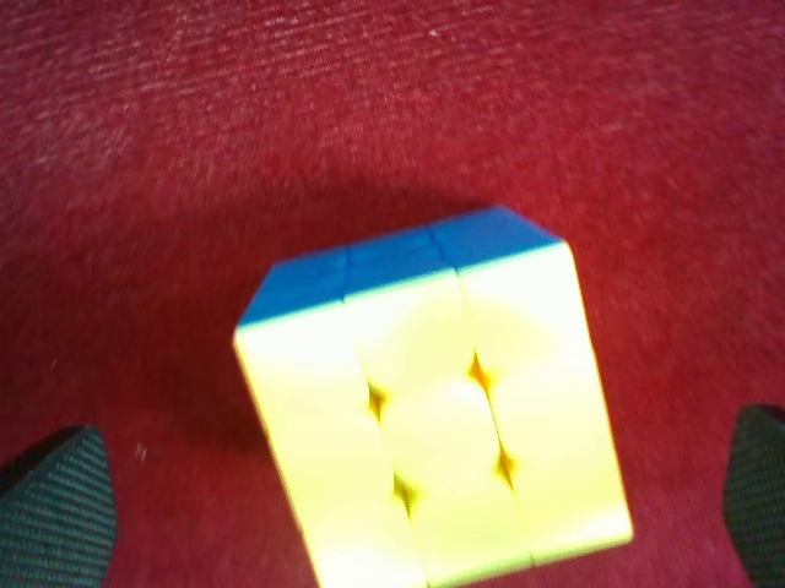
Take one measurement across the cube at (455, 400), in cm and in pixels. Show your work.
Real size: about 5.5 cm
Endpoints: (272, 448), (596, 365)
Apparent size = sqrt((596 - 272)^2 + (448 - 365)^2) = 334 px
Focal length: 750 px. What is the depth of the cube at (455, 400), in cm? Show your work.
Distance = focal length * real size / apparent size = 750 * 5.5 / 334 = 12.4 cm
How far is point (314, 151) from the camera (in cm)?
16.7
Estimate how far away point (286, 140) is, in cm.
16.6
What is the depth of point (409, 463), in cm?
12.6
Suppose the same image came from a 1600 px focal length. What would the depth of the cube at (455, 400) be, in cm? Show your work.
Distance = focal length * real size / apparent size = 1600 * 5.5 / 334 = 26.3 cm
